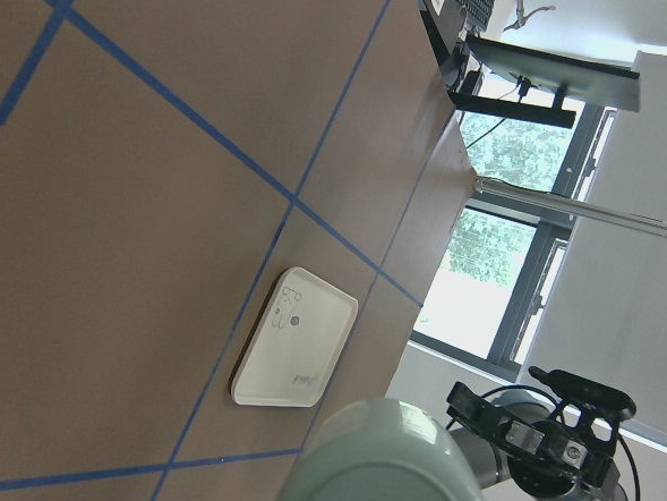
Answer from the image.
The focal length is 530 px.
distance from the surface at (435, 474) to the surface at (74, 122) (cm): 42
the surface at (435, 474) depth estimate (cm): 13
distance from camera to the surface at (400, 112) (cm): 93
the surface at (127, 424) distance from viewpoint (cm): 60
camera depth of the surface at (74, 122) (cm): 44
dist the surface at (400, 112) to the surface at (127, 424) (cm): 66
